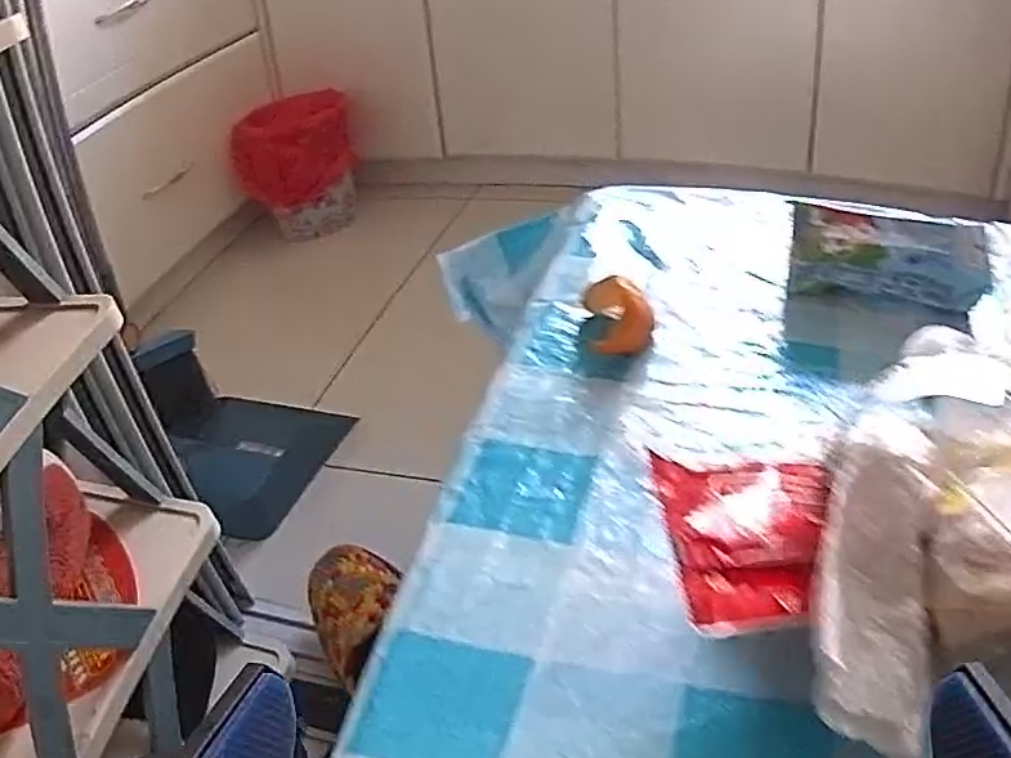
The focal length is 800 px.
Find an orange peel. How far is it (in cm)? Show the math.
Position in the image: (616, 300)
Edge pixels: (613, 275), (623, 354)
Size in the image = sqrt((623 - 613)^2 + (354 - 275)^2) = 80 px
Real size ≈ 4.2 cm
Depth = focal length * real size / size in the image = 800 * 4.2 / 80 = 42.0 cm
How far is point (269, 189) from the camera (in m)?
1.377
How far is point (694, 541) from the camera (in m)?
0.252
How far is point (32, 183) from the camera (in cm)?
46.0
